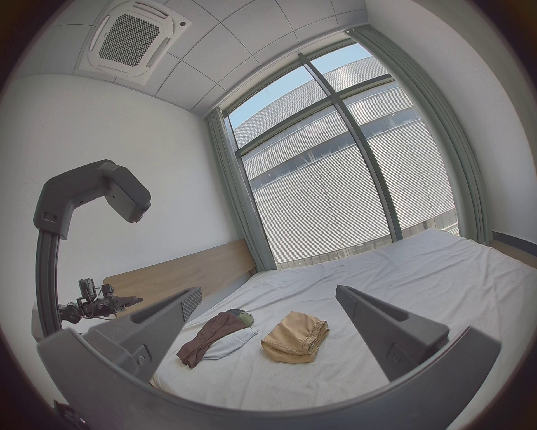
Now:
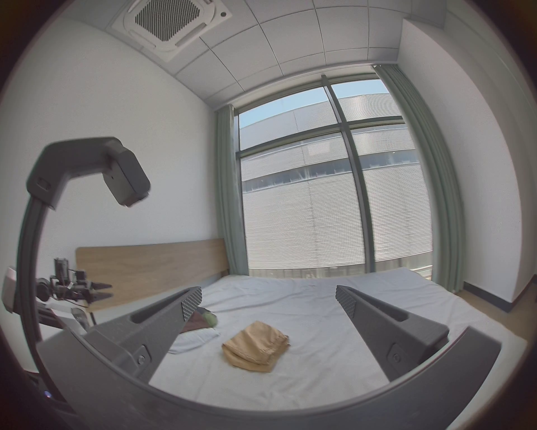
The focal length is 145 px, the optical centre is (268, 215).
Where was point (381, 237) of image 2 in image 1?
[401, 204]
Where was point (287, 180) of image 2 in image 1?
[293, 168]
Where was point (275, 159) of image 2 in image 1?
[276, 149]
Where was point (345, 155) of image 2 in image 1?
[344, 129]
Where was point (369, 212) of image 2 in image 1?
[383, 181]
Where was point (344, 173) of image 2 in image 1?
[349, 148]
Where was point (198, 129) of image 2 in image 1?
[194, 140]
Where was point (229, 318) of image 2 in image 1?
[264, 314]
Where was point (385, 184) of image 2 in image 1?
[393, 149]
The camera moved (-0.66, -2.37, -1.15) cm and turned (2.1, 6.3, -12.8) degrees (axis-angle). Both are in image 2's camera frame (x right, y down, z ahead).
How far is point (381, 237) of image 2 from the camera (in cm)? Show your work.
In image 1: (401, 204)
Lens distortion: too large to triangulate
Depth by eye ≈ 120.7 cm
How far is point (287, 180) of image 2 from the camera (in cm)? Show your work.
In image 1: (293, 168)
Lens distortion: small
With the camera's turn undone = (293, 168) rotated by (-2.1, -6.3, 12.8) degrees = (286, 179)
Shift in x = 286 - 287 = -1 px, too small to triangulate
Depth by eye ≈ 170.9 cm
